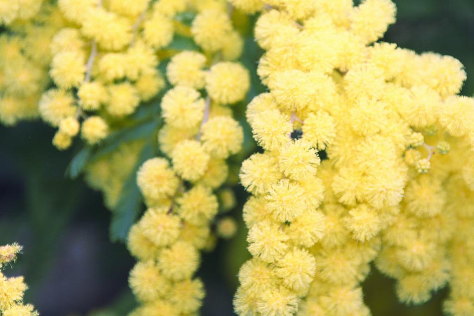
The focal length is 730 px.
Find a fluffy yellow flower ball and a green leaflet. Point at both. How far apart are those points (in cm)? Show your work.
Fluffy yellow flower ball: at (107, 33), depth ≈ 12.6 cm
Green leaflet: at (129, 200), depth ≈ 13.1 cm
Difference in the image plane ≈ 2.9 cm
Depth difference = 13.1 - 12.6 = 0.5 cm
Straight-line distance = √(difference in the image plane² + depth difference²) = √(2.9² + 0.5²) = 2.9 cm
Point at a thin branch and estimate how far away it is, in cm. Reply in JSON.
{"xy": [204, 117], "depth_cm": 12.5}
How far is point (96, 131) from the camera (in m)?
0.126
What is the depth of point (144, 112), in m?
0.134
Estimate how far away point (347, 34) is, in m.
0.119
